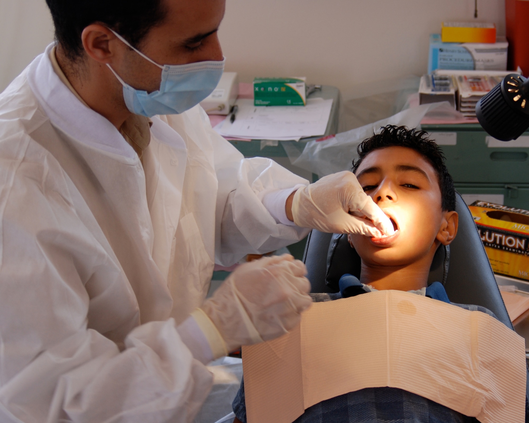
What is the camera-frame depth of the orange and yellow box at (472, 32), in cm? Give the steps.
Opposite edges: (441, 32), (496, 32)
Actual size parallel to the image plane ≈ 27.9 cm
Size in pixels = 496 - 441 = 55 px
Focal length ≈ 480 px
Depth = focal length * actual size / size in pixels = 480 * 27.9 / 55 = 243.5 cm
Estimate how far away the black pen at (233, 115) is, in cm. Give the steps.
Opposite edges: (236, 104), (231, 123)
Actual size parallel to the image plane ≈ 9.8 cm
Size in pixels = sqrt((236 - 231)^2 + (123 - 104)^2) = 20 px
Depth = focal length * actual size / size in pixels = 480 * 9.8 / 20 = 235.2 cm
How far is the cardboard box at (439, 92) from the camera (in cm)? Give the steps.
Opposite edges: (418, 89), (455, 89)
Actual size parallel to the image plane ≈ 17.6 cm
Size in pixels = 455 - 418 = 37 px
Depth = focal length * actual size / size in pixels = 480 * 17.6 / 37 = 228.3 cm
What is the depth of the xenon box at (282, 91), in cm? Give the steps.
Opposite edges: (253, 91), (305, 91)
Actual size parallel to the image plane ≈ 26.9 cm
Size in pixels = 305 - 253 = 52 px
Depth = focal length * actual size / size in pixels = 480 * 26.9 / 52 = 248.3 cm
